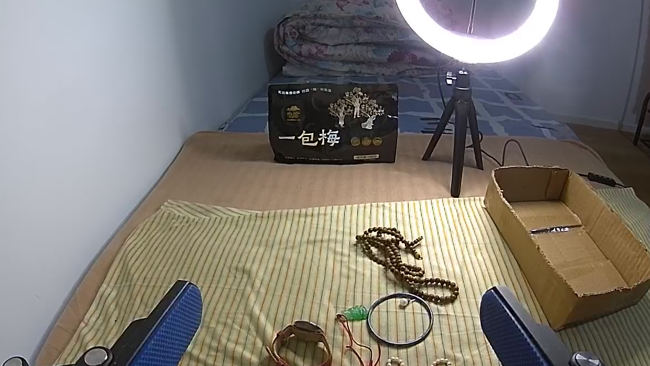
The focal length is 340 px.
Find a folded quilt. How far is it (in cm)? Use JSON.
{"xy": [348, 32], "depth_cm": 118.6}
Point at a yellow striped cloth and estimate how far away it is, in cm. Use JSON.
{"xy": [238, 261], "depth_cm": 41.5}
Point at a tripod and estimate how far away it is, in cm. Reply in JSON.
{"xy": [464, 118], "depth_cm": 52.5}
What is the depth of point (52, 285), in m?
0.33
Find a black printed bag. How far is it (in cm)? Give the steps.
Location: (334, 123)
Edge pixels: (267, 123), (398, 123)
Size in the image = 398 - 267 = 131 px
Real size ≈ 23.8 cm
Depth = focal length · real size / size in the image = 340 · 23.8 / 131 = 61.8 cm
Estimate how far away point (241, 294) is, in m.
0.37
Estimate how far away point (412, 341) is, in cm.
31.5
